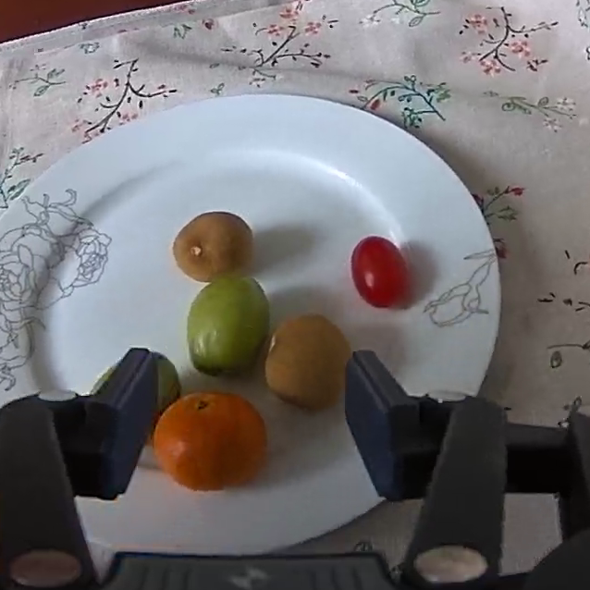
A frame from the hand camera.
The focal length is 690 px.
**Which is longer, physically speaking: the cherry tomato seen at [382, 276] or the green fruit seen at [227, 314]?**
The green fruit.

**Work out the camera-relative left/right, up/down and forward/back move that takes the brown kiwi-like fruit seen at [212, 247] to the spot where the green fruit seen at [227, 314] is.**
Right: 6mm, then down: 21mm, then back: 24mm.

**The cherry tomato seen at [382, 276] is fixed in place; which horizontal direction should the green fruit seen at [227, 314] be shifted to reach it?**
Right.

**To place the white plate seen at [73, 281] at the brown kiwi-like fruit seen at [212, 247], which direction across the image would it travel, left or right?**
Right.

